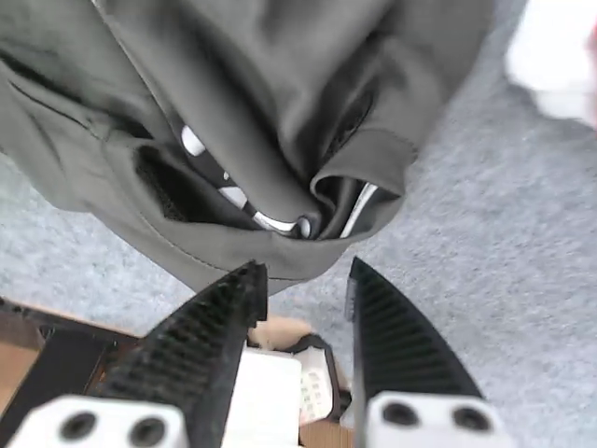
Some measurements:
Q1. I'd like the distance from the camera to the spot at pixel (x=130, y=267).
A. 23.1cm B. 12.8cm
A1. A

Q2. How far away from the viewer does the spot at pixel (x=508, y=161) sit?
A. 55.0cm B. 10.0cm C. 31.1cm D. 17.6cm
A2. D

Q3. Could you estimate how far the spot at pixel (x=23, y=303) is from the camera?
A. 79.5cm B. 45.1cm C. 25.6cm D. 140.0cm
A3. C

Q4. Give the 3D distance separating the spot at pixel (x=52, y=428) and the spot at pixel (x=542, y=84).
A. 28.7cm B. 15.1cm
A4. B

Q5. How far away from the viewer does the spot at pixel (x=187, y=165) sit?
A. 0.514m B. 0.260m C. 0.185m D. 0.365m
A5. C

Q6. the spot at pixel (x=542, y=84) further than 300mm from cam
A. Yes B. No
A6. B

